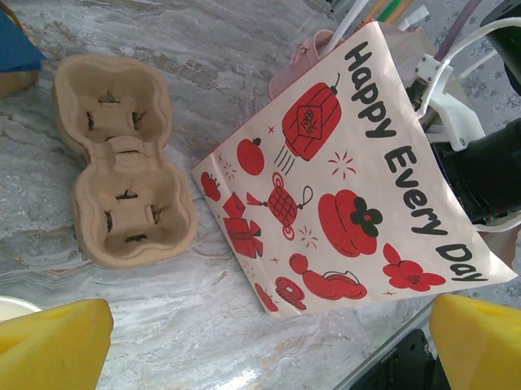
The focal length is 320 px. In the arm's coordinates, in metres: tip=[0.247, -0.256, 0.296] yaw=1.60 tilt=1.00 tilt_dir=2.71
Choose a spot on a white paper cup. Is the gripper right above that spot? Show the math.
White paper cup: at (13, 308)
Where the gripper would land: (106, 325)
Gap right in the image ≈ -0.068 m
Gap up in the image ≈ 0.006 m
Image right, in the arm's axes = (cos(yaw), sin(yaw)) = (cos(1.60), sin(1.60)) = (-0.029, 1.000)
Image up, in the arm's axes = (-sin(yaw), cos(yaw)) = (-1.000, -0.029)
Move = gap right * image right + gap up * image up = -0.068 * (-0.029, 1.000) + 0.006 * (-1.000, -0.029) = (-0.004, -0.068) m
New position = tip + move = (0.247, -0.256) + (-0.004, -0.068) = (0.243, -0.324) m
Length of the move = sqrt((-0.004)^2 + (-0.068)^2) = 0.068 m
Lined up (within 0.02 m)? 0.068 >= 0.02, so no
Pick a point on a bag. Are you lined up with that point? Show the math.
Bag: at (330, 179)
Where the gripper would land: (106, 325)
Gap right in the image ≈ 0.113 m
Gap up in the image ≈ 0.107 m
Image right, in the arm's axes = (cos(yaw), sin(yaw)) = (cos(1.60), sin(1.60)) = (-0.029, 1.000)
Image up, in the arm's axes = (-sin(yaw), cos(yaw)) = (-1.000, -0.029)
Move = gap right * image right + gap up * image up = 0.113 * (-0.029, 1.000) + 0.107 * (-1.000, -0.029) = (-0.110, 0.110) m
New position = tip + move = (0.247, -0.256) + (-0.110, 0.110) = (0.137, -0.146) m
Length of the move = sqrt((-0.110)^2 + 0.110^2) = 0.156 m
Lined up (within 0.02 m)? 0.156 >= 0.02, so no
